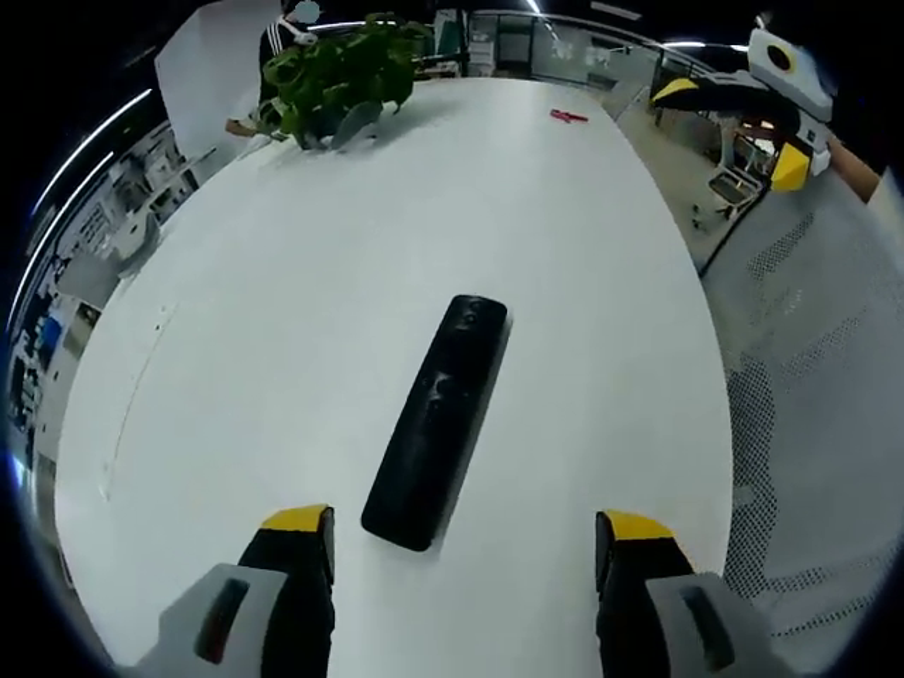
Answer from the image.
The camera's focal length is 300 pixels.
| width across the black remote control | 1.4 inches |
